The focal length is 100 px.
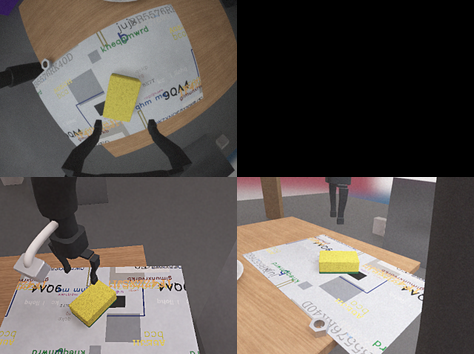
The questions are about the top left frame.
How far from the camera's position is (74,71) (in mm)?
267

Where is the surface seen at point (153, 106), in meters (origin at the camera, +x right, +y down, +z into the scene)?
(0.102, 0.054, 0.289)

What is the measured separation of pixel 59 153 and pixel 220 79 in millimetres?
861

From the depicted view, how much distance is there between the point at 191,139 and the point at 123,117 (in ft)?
5.418

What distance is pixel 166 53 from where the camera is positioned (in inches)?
9.60

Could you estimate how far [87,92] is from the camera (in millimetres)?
283

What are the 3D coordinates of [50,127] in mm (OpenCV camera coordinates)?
(-417, 237, 512)

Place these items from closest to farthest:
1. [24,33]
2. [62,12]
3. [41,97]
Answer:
[62,12] < [41,97] < [24,33]

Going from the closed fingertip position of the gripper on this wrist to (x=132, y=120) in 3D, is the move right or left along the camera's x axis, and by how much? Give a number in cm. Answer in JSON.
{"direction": "right", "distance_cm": 3.4}

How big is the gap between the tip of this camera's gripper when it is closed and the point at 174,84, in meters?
0.204

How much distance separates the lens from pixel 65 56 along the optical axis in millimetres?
255

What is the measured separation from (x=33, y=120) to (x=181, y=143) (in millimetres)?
1781

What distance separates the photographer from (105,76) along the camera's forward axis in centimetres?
26.8

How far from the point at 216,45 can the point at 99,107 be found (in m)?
0.448

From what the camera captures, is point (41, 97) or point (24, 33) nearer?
point (41, 97)

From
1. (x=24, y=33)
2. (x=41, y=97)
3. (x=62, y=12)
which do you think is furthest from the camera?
(x=24, y=33)

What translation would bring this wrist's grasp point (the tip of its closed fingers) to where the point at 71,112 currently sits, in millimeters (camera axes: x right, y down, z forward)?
(-162, 26, 162)

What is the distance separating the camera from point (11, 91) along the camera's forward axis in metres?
0.353

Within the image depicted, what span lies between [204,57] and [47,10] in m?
0.525

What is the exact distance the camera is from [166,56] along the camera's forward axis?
24.6cm

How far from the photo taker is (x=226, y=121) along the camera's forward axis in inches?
44.37

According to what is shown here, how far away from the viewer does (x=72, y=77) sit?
10.70 inches

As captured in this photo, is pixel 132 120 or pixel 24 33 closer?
pixel 132 120

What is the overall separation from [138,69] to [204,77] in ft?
0.752

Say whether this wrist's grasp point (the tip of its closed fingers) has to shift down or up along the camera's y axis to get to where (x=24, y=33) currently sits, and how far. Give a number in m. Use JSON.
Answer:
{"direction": "up", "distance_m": 0.790}

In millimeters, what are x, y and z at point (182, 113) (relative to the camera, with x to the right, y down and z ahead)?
(212, 82, 296)

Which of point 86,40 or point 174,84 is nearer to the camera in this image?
point 86,40
